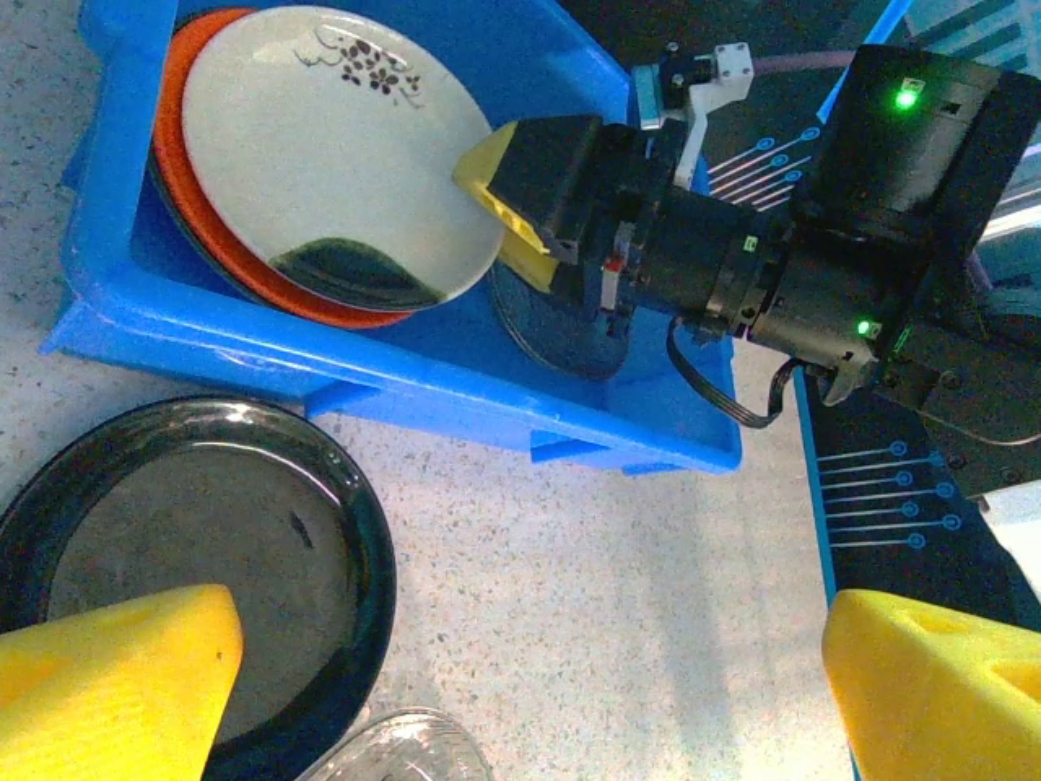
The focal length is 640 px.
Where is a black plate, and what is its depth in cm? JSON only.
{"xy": [186, 492], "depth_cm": 24.0}
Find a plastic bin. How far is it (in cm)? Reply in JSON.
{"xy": [443, 373], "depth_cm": 22.6}
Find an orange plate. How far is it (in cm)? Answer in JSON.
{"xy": [251, 272], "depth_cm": 24.8}
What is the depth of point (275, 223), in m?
0.27
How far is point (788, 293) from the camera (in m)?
0.26
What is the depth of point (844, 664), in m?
0.09
